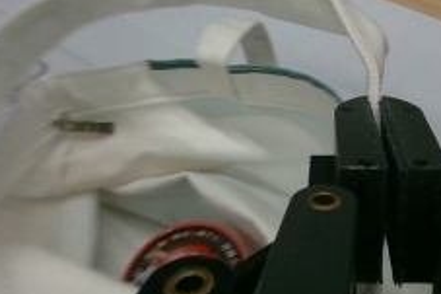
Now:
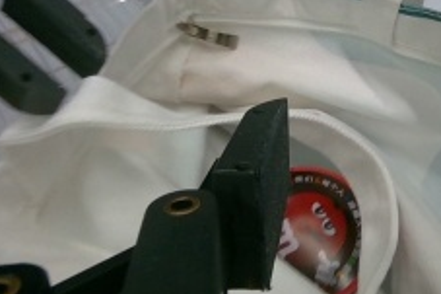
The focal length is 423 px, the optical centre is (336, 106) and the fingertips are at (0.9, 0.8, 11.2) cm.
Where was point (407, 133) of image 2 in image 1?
[270, 169]
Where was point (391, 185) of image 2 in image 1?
[261, 218]
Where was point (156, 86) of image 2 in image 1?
[39, 184]
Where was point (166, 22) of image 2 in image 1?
[38, 121]
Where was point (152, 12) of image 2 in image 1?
[21, 114]
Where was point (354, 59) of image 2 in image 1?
[217, 116]
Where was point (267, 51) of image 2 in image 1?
[140, 128]
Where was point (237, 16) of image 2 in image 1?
[107, 104]
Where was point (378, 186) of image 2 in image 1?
[246, 223]
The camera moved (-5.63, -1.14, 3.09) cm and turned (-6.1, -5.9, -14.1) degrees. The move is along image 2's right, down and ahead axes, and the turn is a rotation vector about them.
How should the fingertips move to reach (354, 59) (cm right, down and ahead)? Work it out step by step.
Same point in image 1: (217, 116)
Lens distortion: small
With the camera's turn undone = (217, 116) rotated by (6.1, 5.9, 14.1) degrees = (268, 48)
Disparity in x = 268 - 354 = -86 px
Pixels from centre = 268 - 336 = -68 px
Depth = (focal length * move right - pixels from centre * move ahead) / disparity = (423 * (-5.63) - (-68) * 3.09) / (-86) = (-2381.49 - (-210.12)) / (-86) = -2171.37 / (-86) = 25.2 cm
Right of the camera = (x - centre x) * depth / focal length = (354 - 336) * 25.2 / 423 = 1.1 cm
Down from the camera = (y - centre y) * depth / focal length = (59 - 106) * 25.2 / 423 = -2.8 cm
Offset = (right, down, depth) - fingertips = (1.1, -2.8, 25.2) - (0.9, 0.8, 11.2) = (0.2, -3.6, 14.0) cm
Would closing now pinch that exact spot? no
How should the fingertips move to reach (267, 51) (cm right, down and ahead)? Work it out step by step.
Same point in image 1: (140, 128)
Lens distortion: small
With the camera's turn undone = (140, 128) rotated by (6.1, 5.9, 14.1) degrees = (195, 42)
Disparity in x = 195 - 267 = -72 px
Pixels from centre = 195 - 336 = -141 px
Depth = (focal length * move right - pixels from centre * move ahead) / disparity = (423 * (-5.63) - (-141) * 3.09) / (-72) = (-2381.49 - (-435.69)) / (-72) = -1945.8 / (-72) = 27.0 cm
Right of the camera = (x - centre x) * depth / focal length = (267 - 336) * 27.0 / 423 = -4.4 cm
Down from the camera = (y - centre y) * depth / focal length = (51 - 106) * 27.0 / 423 = -3.5 cm
Offset = (right, down, depth) - fingertips = (-4.4, -3.5, 27.0) - (0.9, 0.8, 11.2) = (-5.3, -4.3, 15.8) cm
Would closing now pinch that exact spot? no
